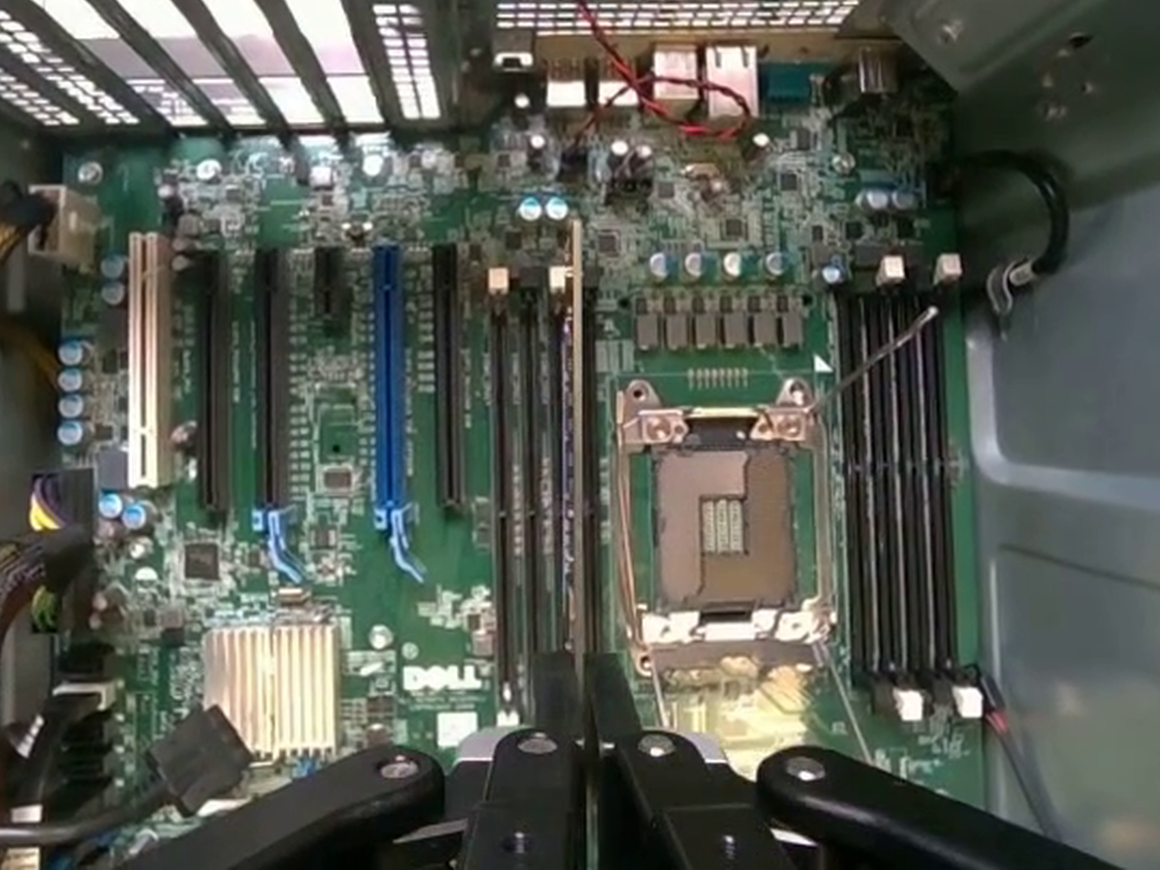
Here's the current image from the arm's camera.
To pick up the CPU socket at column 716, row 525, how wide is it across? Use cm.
7.6 cm.
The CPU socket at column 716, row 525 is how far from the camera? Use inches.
11.8 in.
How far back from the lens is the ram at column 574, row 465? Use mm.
294 mm.
